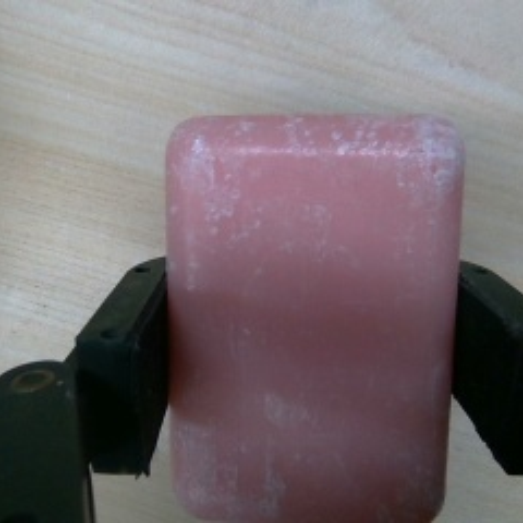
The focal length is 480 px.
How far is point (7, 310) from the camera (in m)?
0.144
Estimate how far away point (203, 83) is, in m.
0.132
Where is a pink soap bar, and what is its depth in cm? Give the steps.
Pixel: (314, 199)
Edge pixels: (171, 319), (452, 319)
Size in the image = 452 − 171 = 281 px
Actual size ≈ 4.9 cm
Depth = focal length × actual size / size in the image = 480 × 4.9 / 281 = 8.4 cm
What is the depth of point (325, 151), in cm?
7.6
